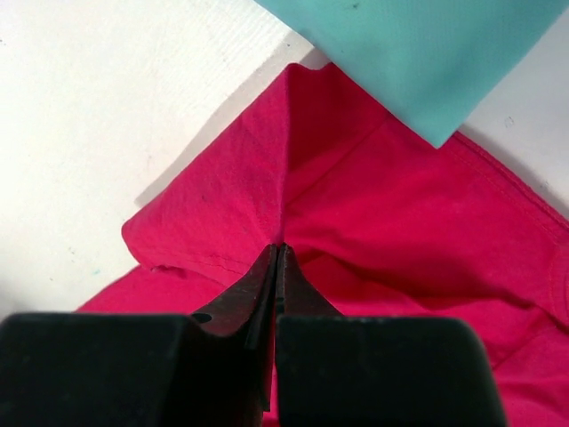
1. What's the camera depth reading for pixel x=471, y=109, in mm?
151 mm
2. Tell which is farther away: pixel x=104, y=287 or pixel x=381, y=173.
pixel x=104, y=287
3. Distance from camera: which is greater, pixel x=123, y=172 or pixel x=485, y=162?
pixel x=123, y=172
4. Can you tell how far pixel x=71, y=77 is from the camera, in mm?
242 mm
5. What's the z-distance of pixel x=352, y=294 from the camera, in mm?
233 mm
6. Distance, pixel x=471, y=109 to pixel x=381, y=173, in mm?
59 mm
